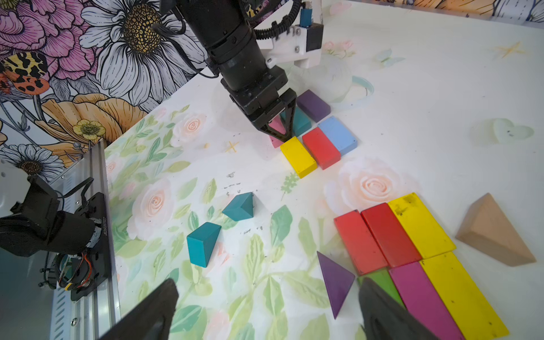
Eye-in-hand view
The real-world width of the teal block @ <203, 237> is close to 3.9 centimeters.
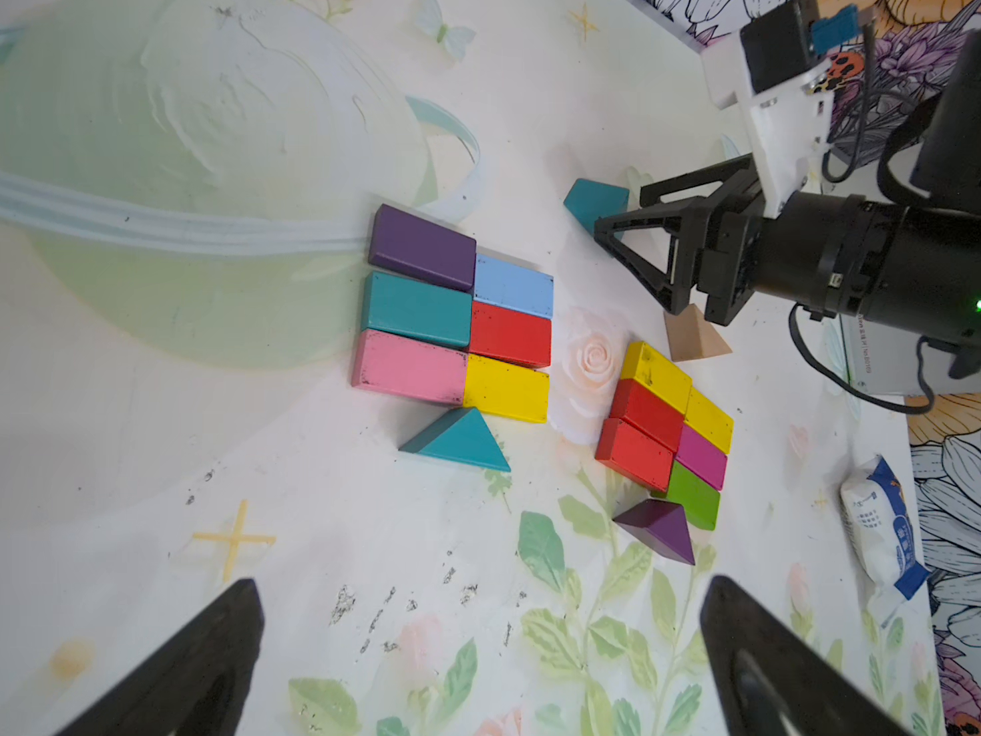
The real-world width of the yellow brick @ <508, 391> is close to 2.9 centimeters.
